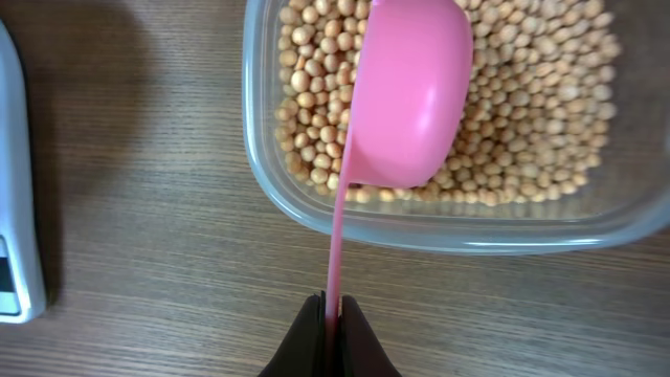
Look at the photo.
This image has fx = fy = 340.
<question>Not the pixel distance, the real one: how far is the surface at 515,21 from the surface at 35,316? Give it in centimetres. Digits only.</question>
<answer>31.9</answer>
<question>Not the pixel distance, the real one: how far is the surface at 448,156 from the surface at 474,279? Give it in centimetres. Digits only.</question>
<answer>8.0</answer>
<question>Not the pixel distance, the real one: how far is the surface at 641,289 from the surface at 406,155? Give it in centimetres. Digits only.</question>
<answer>17.4</answer>
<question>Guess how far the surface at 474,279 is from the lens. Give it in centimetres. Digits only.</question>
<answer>19.3</answer>
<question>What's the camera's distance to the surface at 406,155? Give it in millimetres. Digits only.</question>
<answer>112</answer>
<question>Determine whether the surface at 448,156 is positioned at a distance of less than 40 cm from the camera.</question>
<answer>yes</answer>
